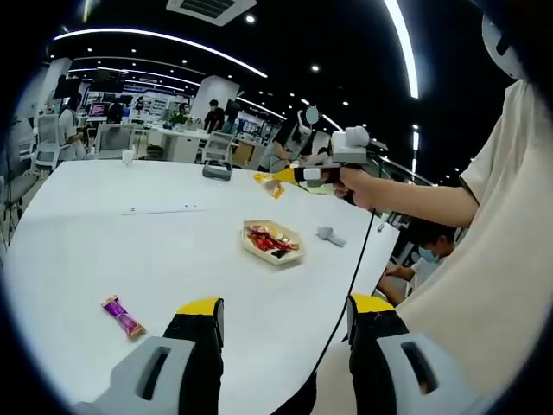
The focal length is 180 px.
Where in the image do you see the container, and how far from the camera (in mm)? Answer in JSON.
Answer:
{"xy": [272, 241], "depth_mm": 550}

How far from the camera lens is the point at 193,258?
0.383 metres

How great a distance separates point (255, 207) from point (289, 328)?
55.4 cm

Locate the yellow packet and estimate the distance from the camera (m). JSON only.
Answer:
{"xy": [270, 182], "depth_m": 0.374}

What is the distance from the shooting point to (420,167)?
14.290ft

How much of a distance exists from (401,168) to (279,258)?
585.3cm

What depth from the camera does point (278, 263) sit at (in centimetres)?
47.0

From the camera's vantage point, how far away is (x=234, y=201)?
0.764 metres

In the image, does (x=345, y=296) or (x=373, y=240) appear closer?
(x=345, y=296)

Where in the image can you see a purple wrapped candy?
[123, 316]

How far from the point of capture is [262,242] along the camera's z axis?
1.724 feet

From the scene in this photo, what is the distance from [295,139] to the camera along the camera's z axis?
1649mm

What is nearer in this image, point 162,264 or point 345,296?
point 162,264

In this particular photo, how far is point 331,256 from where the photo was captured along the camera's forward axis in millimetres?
632

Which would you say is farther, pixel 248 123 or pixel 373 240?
pixel 248 123

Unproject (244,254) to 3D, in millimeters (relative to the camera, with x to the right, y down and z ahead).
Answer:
(-102, 111, 472)

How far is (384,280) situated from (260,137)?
539.8 centimetres

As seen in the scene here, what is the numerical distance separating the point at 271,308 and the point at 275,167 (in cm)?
146.7

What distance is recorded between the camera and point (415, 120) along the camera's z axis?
9.815ft

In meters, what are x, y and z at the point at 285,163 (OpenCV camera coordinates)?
(0.029, -0.457, 1.670)
